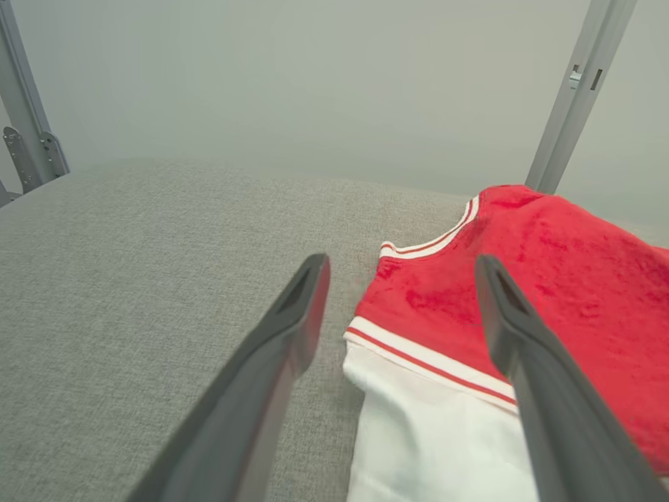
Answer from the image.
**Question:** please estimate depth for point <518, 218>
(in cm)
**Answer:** 26.6 cm

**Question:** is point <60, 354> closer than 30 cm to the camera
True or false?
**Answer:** true

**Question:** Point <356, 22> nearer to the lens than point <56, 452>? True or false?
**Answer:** false

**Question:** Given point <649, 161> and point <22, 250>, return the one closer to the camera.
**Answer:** point <22, 250>

